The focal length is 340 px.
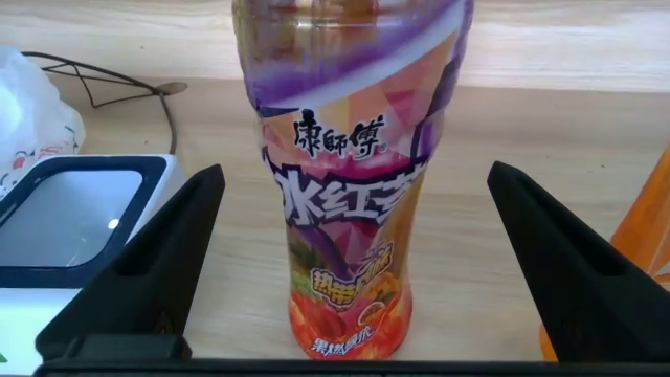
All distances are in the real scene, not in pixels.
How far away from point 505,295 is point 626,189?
16.6cm

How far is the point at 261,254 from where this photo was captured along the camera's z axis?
0.25 metres

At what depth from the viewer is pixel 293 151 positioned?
87 millimetres

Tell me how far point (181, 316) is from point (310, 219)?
1.73 inches

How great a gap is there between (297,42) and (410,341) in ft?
0.57

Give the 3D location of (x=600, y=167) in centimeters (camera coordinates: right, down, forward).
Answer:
(23.8, -1.9, 30.2)

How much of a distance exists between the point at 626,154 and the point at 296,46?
0.37 m

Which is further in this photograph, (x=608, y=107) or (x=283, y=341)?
(x=608, y=107)

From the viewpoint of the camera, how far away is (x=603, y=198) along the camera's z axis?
0.898 feet

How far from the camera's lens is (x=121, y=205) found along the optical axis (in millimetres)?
195

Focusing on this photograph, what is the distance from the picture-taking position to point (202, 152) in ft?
1.17

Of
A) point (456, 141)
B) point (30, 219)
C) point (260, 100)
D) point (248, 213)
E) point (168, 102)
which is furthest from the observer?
point (168, 102)

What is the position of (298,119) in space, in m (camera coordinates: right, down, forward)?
(-0.008, -0.016, 0.080)

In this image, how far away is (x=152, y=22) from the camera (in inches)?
18.55

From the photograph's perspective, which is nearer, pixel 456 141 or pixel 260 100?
pixel 260 100

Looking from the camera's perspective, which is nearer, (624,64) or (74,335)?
(74,335)

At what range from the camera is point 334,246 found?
115 mm

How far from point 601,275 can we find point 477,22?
1.299 ft

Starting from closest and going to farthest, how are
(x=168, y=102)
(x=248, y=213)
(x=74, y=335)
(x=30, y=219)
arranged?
1. (x=74, y=335)
2. (x=30, y=219)
3. (x=248, y=213)
4. (x=168, y=102)

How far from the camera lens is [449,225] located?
257 mm

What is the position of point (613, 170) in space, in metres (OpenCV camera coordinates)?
(0.247, -0.016, 0.297)

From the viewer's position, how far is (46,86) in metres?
0.34

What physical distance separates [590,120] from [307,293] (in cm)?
37.0
